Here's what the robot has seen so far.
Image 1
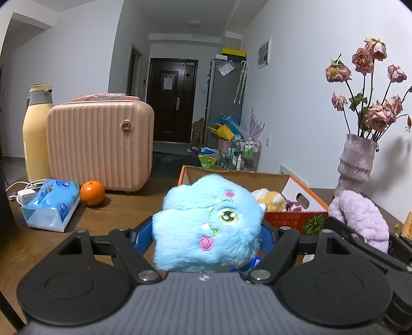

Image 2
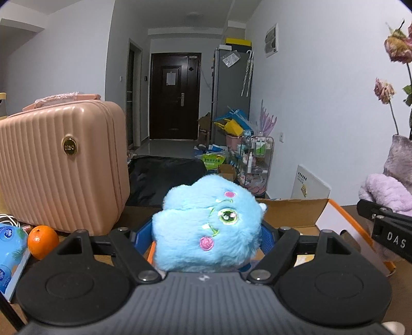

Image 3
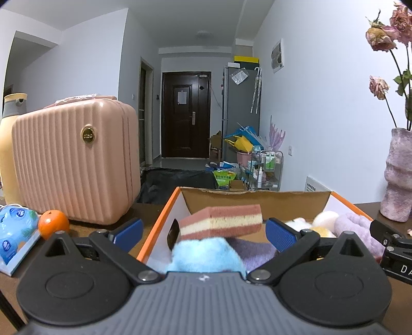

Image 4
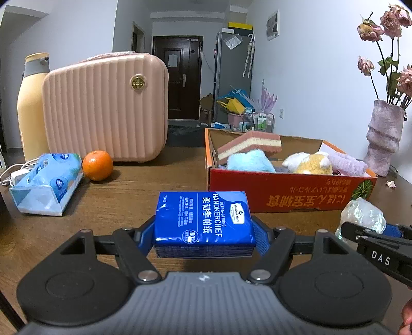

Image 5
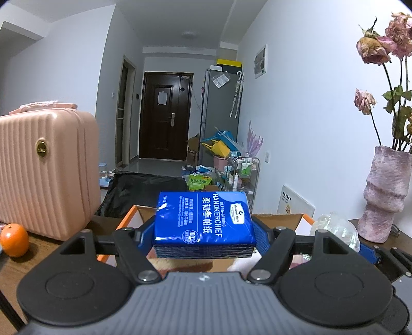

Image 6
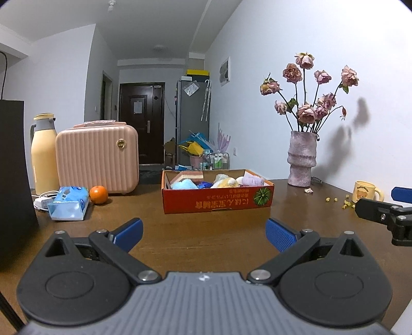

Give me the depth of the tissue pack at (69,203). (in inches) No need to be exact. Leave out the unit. 16
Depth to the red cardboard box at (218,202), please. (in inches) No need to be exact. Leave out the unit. 21
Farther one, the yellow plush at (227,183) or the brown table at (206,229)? yellow plush
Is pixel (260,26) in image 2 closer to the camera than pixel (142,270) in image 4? no
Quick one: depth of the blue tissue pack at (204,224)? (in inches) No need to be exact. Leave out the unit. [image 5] 5
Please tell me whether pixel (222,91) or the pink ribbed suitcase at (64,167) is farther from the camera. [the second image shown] pixel (222,91)
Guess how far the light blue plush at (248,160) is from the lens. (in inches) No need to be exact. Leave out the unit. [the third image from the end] 10
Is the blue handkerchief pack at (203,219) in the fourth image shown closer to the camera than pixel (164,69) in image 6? yes
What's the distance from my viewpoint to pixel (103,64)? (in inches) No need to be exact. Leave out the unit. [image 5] 81
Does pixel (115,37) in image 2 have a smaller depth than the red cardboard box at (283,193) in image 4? no
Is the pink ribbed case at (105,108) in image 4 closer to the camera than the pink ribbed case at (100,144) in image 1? yes
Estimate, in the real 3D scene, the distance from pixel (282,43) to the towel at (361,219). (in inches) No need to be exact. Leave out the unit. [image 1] 78
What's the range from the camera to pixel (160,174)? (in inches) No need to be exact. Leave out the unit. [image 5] 139
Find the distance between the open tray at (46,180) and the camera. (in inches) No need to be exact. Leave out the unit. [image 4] 8
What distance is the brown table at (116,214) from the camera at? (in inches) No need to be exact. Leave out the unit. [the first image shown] 15
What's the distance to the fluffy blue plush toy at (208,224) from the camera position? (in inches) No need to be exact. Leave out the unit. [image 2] 5
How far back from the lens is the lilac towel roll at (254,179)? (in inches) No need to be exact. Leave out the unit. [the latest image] 23
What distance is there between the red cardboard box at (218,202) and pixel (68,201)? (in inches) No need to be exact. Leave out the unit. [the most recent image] 16
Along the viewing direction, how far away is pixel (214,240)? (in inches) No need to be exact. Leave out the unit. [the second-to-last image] 5
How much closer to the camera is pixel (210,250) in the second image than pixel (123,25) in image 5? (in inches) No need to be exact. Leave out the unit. 86
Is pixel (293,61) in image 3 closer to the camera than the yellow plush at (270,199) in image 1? no
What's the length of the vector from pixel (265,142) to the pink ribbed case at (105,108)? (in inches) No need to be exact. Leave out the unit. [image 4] 12
